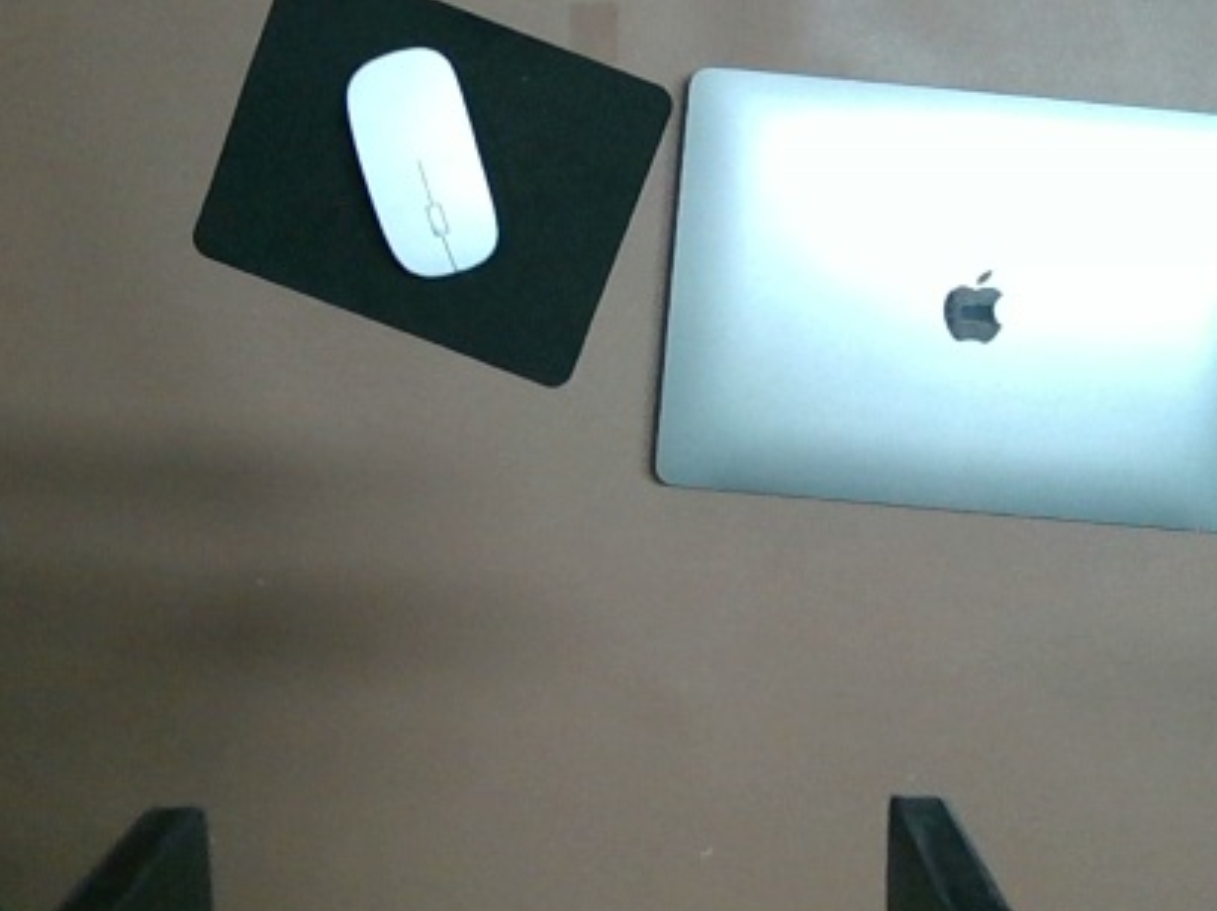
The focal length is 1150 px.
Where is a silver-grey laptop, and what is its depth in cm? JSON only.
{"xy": [983, 304], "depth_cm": 58.1}
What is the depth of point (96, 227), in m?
0.590
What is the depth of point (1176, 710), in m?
0.611
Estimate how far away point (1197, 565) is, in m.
0.602
